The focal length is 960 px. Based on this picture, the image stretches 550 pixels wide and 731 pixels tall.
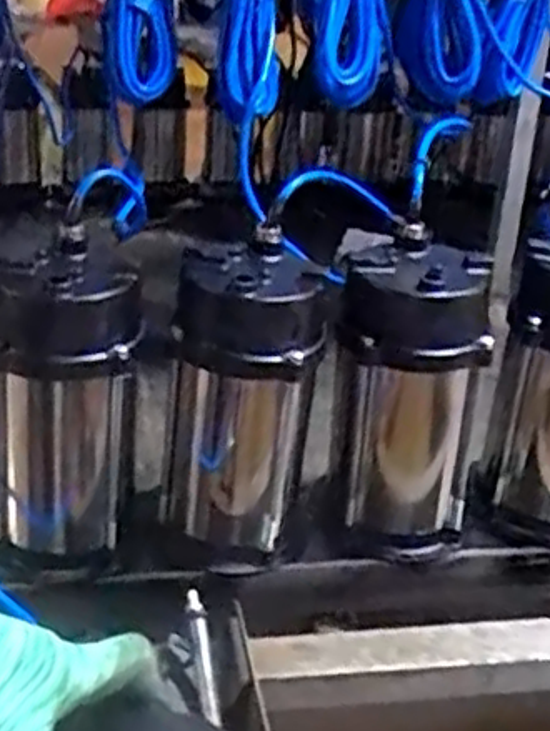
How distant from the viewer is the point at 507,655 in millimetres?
750

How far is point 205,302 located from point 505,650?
0.34 meters

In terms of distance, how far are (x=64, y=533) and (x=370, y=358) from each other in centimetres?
28.9

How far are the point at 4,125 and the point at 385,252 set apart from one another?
0.94 metres

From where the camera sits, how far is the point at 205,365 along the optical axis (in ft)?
2.40

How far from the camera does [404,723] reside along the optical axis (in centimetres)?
76.6

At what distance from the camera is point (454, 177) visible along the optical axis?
1.79 m

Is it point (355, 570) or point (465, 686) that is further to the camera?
point (355, 570)

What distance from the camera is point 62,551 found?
78.9 cm

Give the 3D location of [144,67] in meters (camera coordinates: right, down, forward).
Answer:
(-0.132, -0.302, 0.947)

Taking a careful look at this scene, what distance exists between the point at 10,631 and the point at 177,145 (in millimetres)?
1292

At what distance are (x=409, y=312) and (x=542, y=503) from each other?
0.891 feet

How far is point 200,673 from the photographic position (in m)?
0.68

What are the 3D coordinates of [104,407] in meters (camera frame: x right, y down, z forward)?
(-0.136, 0.033, 0.763)

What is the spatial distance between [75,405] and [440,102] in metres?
0.59

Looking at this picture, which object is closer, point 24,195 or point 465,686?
point 465,686

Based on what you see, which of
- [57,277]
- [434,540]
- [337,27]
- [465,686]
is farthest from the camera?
[337,27]

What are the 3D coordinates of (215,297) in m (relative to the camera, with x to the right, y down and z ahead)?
(-0.044, -0.051, 0.716)

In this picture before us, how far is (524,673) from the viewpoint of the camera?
757mm

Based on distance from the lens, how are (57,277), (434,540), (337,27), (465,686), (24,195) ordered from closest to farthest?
(57,277), (465,686), (434,540), (337,27), (24,195)

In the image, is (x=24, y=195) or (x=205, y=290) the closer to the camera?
(x=205, y=290)

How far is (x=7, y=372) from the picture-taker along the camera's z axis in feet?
2.30

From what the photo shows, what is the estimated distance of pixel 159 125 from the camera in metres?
1.68
